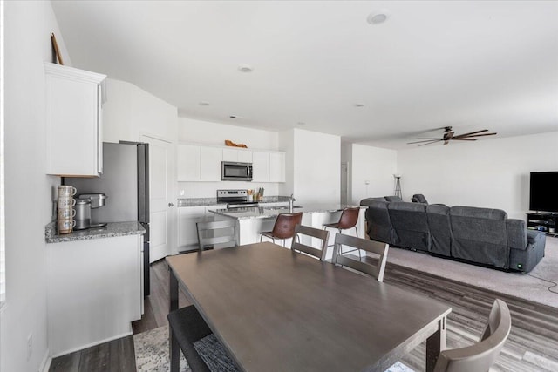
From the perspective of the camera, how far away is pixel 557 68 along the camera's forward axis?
2.97 metres

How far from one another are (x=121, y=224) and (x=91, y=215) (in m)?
0.30

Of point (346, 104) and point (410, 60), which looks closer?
point (410, 60)

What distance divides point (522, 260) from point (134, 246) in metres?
4.80

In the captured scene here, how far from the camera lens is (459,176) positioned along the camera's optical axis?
8164mm

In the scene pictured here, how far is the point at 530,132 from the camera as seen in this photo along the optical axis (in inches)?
263

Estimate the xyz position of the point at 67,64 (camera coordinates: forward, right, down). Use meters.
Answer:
(2.76, -2.22, -1.28)

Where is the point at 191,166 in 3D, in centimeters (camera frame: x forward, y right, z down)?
(508, -170, -37)

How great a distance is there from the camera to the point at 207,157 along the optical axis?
528 cm

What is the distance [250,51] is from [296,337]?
8.59 feet

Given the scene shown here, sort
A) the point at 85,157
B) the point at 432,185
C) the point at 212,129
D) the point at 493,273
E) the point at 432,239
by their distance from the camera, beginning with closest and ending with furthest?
the point at 85,157 → the point at 493,273 → the point at 432,239 → the point at 212,129 → the point at 432,185

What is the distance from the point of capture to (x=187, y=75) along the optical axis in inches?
128

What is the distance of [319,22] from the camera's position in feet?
7.15

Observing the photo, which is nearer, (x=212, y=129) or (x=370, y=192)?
(x=212, y=129)

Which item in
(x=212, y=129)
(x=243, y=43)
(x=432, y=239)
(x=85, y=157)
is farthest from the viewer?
(x=212, y=129)

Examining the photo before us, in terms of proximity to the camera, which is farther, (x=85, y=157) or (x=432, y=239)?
(x=432, y=239)

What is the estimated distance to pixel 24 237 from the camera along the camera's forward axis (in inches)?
55.5

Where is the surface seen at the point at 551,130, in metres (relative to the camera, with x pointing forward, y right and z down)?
(6.34, 6.57, -1.35)

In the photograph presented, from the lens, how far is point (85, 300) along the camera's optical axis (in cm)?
202

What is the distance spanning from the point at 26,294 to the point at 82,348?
2.85 ft

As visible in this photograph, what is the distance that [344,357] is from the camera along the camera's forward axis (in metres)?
0.80

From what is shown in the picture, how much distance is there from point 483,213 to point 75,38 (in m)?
5.44

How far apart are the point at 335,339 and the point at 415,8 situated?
232cm
